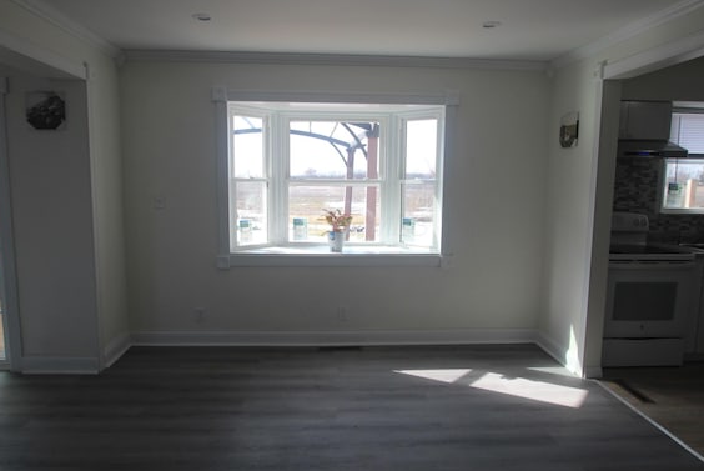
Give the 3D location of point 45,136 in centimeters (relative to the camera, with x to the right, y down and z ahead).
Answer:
(-220, -71, 306)

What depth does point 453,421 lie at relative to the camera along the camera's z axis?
2701 millimetres

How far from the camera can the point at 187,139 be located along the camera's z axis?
11.8 ft

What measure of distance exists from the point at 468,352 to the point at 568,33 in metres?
2.59

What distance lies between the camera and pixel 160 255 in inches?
146

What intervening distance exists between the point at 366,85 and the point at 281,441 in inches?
109

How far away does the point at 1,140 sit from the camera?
304 cm

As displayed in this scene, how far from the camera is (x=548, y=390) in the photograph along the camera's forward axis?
3.13 meters

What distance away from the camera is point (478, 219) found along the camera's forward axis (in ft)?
12.6

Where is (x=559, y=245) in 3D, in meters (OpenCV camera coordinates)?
(1.76, 0.08, 3.65)

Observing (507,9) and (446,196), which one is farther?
(446,196)

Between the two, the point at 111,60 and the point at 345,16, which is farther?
the point at 111,60

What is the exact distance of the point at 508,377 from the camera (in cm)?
331

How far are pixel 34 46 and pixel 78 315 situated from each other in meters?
1.88

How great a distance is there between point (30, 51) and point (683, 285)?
4.79 meters

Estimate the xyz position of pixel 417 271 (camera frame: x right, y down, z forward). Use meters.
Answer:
(0.59, 0.32, 3.89)

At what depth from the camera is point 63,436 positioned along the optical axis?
8.22ft

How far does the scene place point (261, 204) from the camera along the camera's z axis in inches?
160

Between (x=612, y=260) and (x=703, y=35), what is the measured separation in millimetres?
1661

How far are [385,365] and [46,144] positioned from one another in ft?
9.93

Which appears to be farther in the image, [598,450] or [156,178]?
[156,178]
